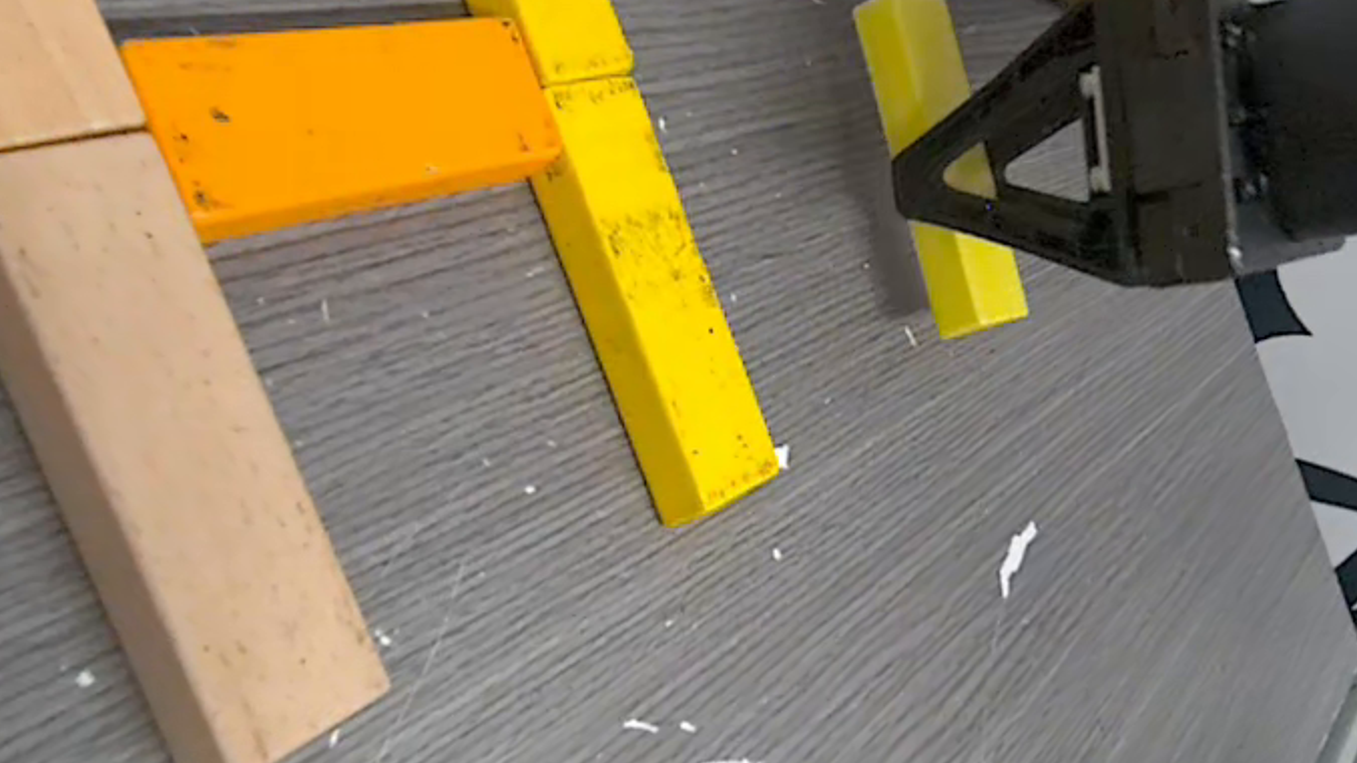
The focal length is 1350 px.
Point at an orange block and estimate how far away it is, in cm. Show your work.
Pixel: (366, 119)
Edges: (329, 28), (363, 212)
Size in the image = √((363 − 329)² + (212 − 28)²) = 187 px
Actual size ≈ 3.2 cm
Depth = focal length × actual size ÷ size in the image = 1350 × 3.2 ÷ 187 = 23.1 cm
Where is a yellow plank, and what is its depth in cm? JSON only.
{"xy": [914, 53], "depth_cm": 39.1}
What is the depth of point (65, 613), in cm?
19.4
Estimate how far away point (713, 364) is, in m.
0.30
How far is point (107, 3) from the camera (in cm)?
22.3
